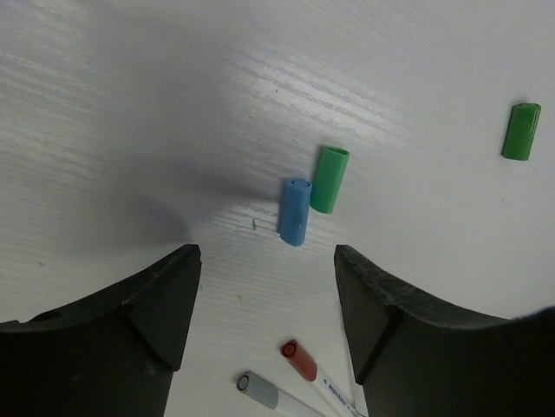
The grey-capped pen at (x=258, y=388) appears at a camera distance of 21 cm.
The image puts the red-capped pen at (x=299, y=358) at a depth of 21 cm.
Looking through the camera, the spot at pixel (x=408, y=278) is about 22 cm away.
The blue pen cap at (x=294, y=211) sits 16 cm from the camera.
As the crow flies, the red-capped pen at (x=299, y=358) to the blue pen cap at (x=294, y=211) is 10 cm.
